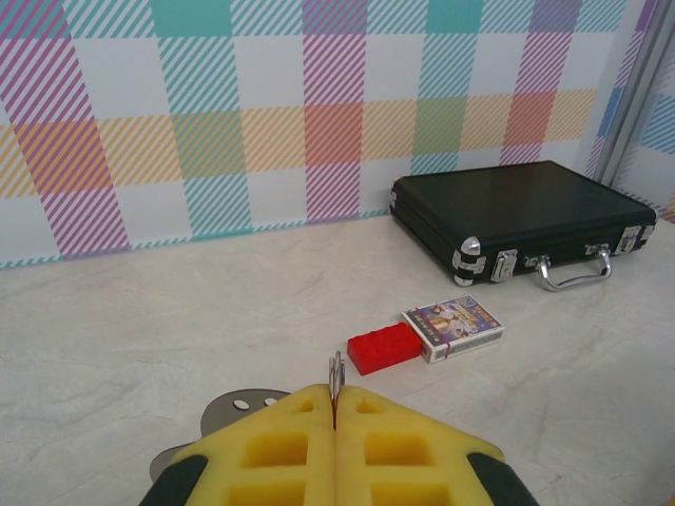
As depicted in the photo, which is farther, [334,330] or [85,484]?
[334,330]

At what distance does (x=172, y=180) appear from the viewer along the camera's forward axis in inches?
22.15

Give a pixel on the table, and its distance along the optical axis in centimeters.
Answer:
(158, 315), 44.6 centimeters

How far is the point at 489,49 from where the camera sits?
61.3cm

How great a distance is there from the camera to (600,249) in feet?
1.703

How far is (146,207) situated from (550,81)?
0.662 m

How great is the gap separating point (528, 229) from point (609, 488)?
274 mm

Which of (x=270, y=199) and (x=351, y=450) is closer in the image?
(x=351, y=450)

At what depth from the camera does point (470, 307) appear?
0.437 m

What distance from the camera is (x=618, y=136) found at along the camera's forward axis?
760mm

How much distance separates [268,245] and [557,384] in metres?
0.377

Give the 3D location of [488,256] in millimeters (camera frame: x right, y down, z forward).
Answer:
(178, 3, 468)

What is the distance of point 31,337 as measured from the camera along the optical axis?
1.357 ft

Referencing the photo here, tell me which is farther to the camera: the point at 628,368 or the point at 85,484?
the point at 628,368

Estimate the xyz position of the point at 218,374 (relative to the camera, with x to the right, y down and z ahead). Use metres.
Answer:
(-0.103, 0.110, 0.379)

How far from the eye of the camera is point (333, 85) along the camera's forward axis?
1.861 feet

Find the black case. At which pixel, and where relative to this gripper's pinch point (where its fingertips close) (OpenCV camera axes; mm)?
(517, 206), offset (241, -98, 443)

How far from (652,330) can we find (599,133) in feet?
1.582

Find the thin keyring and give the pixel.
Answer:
(335, 368)

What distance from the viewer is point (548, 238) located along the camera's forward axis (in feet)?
1.597
